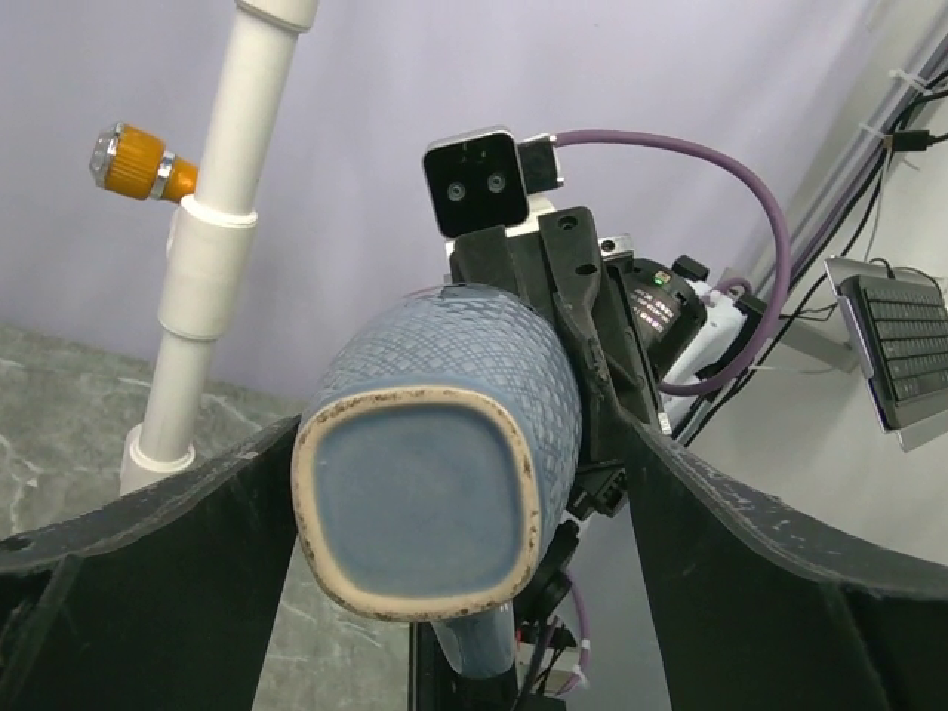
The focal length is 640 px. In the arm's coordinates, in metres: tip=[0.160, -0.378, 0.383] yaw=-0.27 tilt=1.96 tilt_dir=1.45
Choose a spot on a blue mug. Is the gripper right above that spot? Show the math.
Blue mug: at (440, 430)
Spot straight below the gripper: (467, 434)
Error right in the image ≈ -0.011 m
Error up in the image ≈ -0.032 m
Image right, in the arm's axes = (cos(yaw), sin(yaw)) = (cos(-0.27), sin(-0.27)) = (0.964, -0.267)
Image up, in the arm's axes = (-sin(yaw), cos(yaw)) = (0.267, 0.964)
Move = error right × image right + error up × image up = -0.011 × (0.964, -0.267) + (-0.032) × (0.267, 0.964) = (-0.019, -0.028) m
Target = tip + move = (0.160, -0.378) + (-0.019, -0.028) = (0.141, -0.406) m
Distance to move = √((-0.019)² + (-0.028)²) = 0.034 m
Lined up (within 0.02 m)? 0.034 ≥ 0.02, so no
